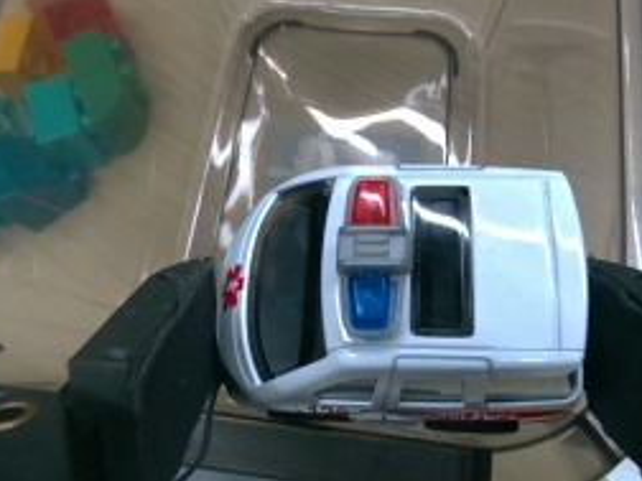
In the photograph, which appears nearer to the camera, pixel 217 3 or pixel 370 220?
pixel 370 220

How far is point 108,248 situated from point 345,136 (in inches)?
4.71

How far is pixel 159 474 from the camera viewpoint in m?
0.071

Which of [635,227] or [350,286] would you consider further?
[635,227]

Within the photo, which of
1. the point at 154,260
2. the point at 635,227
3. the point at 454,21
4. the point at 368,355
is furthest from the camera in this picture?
the point at 454,21

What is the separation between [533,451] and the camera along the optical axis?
8.9 cm

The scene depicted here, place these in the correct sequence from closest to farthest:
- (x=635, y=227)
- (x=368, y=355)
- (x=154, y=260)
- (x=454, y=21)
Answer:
(x=368, y=355) → (x=635, y=227) → (x=154, y=260) → (x=454, y=21)

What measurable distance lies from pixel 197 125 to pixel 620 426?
236 millimetres

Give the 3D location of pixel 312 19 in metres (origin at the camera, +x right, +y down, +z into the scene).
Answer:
(-0.004, -0.114, 0.289)

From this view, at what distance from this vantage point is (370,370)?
7.6 cm

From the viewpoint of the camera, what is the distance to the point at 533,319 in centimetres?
7.6

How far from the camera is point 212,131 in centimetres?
27.1

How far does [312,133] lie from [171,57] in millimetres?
86

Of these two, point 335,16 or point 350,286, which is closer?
point 350,286

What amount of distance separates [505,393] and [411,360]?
16 millimetres

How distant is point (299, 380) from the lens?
0.081 metres

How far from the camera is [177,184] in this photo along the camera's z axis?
264 millimetres

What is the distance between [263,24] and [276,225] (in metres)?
0.228

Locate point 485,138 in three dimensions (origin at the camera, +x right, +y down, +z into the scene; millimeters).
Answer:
(78, -48, 259)

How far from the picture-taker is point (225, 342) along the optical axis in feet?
0.295

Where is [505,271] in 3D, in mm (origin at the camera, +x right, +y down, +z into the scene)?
(27, 4, 79)

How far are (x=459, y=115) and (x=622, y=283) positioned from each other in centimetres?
19.6

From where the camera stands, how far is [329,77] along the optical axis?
0.907ft
